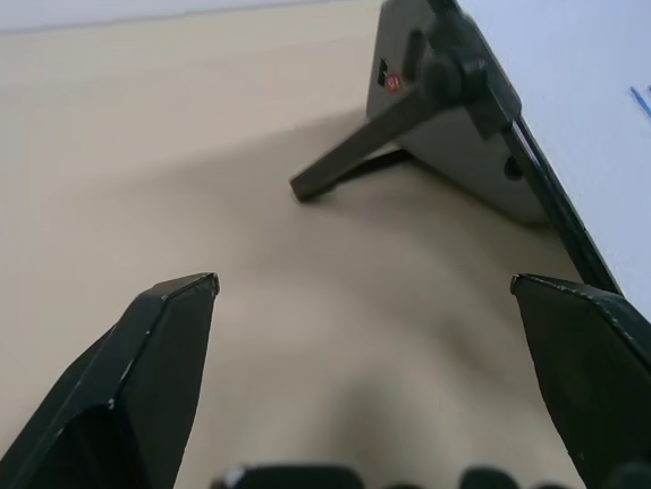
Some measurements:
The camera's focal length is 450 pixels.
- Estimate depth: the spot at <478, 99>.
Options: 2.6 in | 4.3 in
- 4.3 in
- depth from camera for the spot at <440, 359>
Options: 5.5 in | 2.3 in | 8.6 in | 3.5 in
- 5.5 in
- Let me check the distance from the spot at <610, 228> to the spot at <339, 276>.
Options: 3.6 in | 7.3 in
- 3.6 in
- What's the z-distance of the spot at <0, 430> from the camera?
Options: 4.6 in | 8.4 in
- 4.6 in
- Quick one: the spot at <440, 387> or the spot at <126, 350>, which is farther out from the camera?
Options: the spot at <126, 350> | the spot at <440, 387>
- the spot at <440, 387>
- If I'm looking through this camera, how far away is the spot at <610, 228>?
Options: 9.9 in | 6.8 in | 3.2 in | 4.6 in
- 4.6 in
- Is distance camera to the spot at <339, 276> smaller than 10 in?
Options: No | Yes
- Yes
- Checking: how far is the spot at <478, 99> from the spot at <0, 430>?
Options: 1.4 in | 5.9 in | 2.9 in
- 5.9 in
